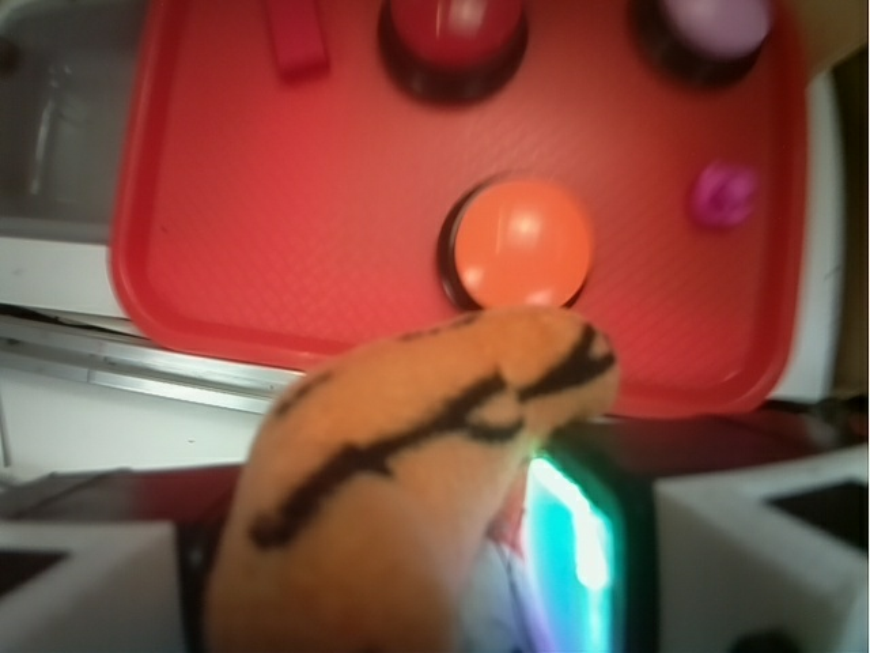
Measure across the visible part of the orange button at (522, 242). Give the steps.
Actual size ~ 7.0 cm
Edge pixels: (450, 244), (591, 241)
Size in the image = sqrt((591 - 450)**2 + (244 - 241)**2) = 141 px
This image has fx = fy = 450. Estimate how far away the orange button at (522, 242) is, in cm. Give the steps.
Depth = focal length * actual size / size in the image = 450 * 7.0 / 141 = 22.3 cm
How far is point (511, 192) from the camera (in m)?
0.222
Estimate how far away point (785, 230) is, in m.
0.243
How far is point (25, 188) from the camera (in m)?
0.267
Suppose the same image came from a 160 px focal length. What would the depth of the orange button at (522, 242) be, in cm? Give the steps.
Depth = focal length * actual size / size in the image = 160 * 7.0 / 141 = 7.9 cm
